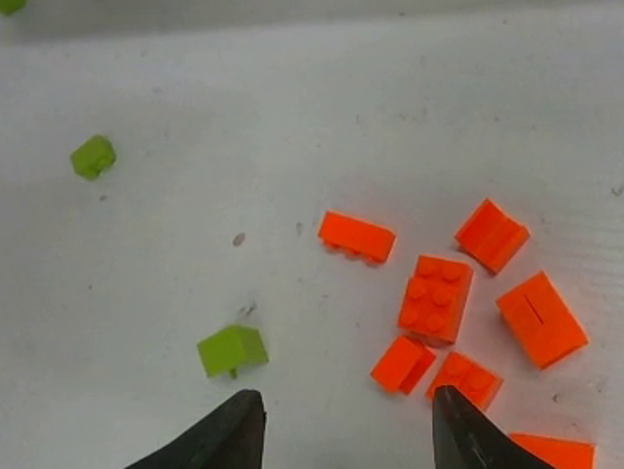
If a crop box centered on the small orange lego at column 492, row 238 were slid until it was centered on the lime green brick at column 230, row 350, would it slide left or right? left
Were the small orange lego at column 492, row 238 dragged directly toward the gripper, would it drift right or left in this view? left
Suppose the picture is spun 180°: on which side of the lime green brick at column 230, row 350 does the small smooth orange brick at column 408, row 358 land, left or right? left
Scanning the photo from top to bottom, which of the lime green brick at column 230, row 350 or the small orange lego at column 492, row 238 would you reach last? the lime green brick
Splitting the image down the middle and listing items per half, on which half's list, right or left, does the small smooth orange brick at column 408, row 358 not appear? left
